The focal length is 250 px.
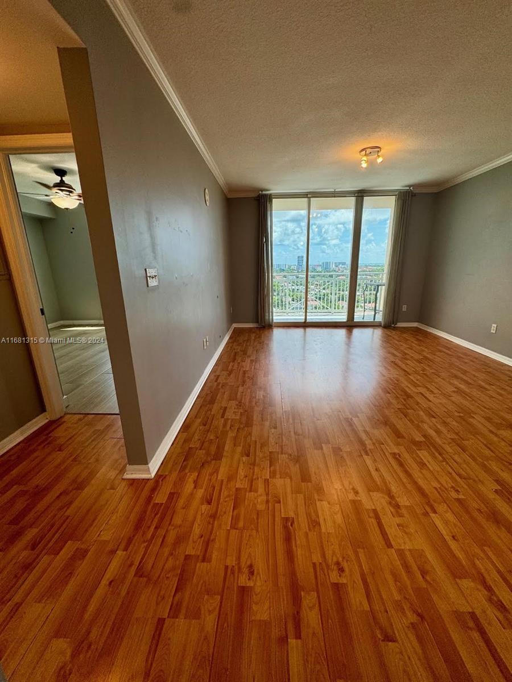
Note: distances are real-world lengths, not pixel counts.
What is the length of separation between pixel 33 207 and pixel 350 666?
23.9ft

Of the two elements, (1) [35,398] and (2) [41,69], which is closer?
(2) [41,69]

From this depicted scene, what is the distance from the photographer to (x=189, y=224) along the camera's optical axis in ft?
7.78

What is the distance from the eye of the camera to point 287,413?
2.19m

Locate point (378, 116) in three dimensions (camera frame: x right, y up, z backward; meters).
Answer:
(1.11, 2.04, -2.25)

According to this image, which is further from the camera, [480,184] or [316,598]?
[480,184]

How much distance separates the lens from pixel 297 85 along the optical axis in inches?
72.4

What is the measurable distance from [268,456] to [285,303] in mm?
4278

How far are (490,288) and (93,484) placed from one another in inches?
198

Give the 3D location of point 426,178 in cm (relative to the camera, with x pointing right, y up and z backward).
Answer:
(285, 271, -415)

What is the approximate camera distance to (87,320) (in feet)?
19.5

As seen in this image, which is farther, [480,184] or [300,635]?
[480,184]

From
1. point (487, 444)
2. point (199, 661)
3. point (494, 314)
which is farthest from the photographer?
point (494, 314)

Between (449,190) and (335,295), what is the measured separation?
8.40 ft

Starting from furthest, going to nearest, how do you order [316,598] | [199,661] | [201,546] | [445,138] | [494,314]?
[494,314] → [445,138] → [201,546] → [316,598] → [199,661]

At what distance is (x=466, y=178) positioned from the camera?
3.92m

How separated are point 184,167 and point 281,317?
12.2 feet

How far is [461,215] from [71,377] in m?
6.17

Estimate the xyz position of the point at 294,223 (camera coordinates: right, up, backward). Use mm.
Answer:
(762, 2343, -4945)

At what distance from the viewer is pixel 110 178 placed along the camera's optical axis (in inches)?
45.8

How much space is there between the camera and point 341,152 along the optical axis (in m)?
2.99

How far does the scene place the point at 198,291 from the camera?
267 cm

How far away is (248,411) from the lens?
88.1 inches
